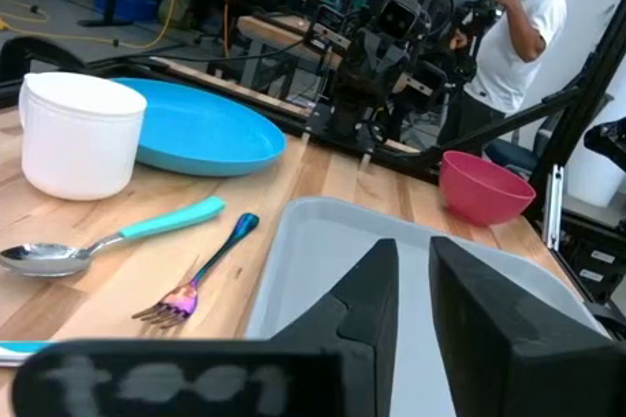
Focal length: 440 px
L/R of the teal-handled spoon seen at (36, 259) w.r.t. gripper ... left
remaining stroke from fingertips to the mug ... 247 millimeters
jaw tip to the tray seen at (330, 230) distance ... 389 millimeters
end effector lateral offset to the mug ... left: 246 millimeters
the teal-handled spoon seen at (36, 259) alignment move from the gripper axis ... left: 233 millimeters; down: 90 millimeters
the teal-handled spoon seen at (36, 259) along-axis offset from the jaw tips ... 153 millimeters
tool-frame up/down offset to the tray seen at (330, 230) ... down: 165 millimeters
